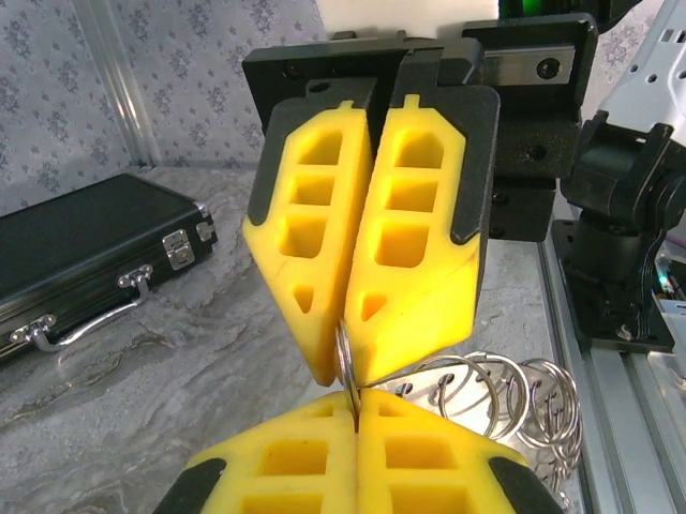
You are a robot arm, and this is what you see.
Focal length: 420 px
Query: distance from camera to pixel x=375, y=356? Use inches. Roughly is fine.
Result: 3 in
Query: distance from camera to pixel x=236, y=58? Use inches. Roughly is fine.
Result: 28 in
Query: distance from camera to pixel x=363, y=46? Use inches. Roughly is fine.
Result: 5 in
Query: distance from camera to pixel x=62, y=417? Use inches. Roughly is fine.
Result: 13 in
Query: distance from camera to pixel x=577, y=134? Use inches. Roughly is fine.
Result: 5 in
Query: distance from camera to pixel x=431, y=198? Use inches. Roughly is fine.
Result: 4 in
